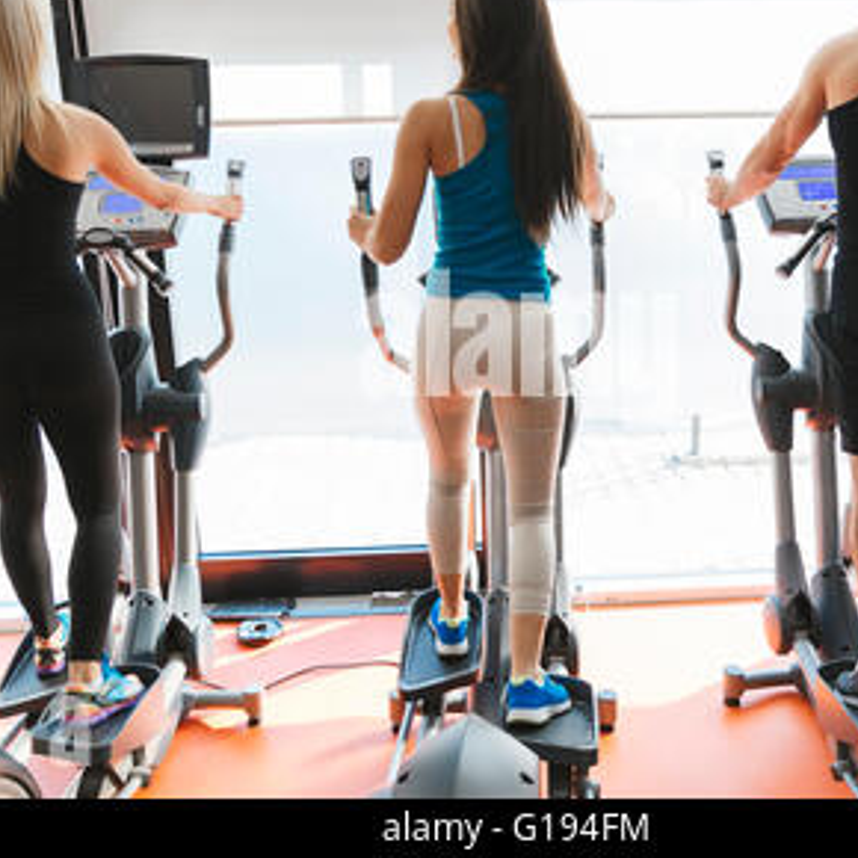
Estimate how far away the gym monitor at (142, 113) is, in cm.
260.0
